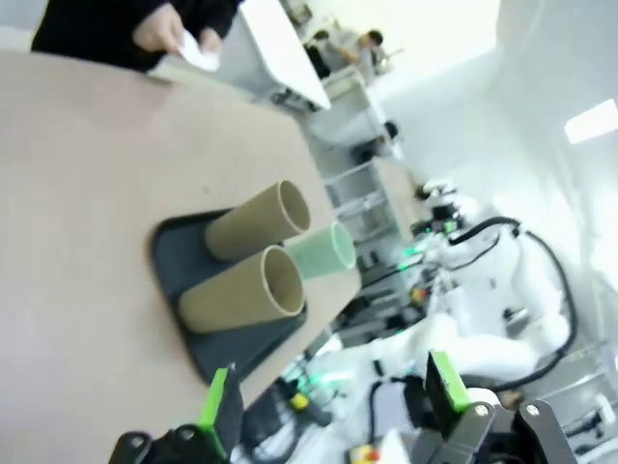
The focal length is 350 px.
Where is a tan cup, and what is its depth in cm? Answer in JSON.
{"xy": [258, 290], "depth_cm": 38.7}
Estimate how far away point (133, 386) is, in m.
0.350
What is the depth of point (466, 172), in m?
4.590
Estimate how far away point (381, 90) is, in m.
3.545
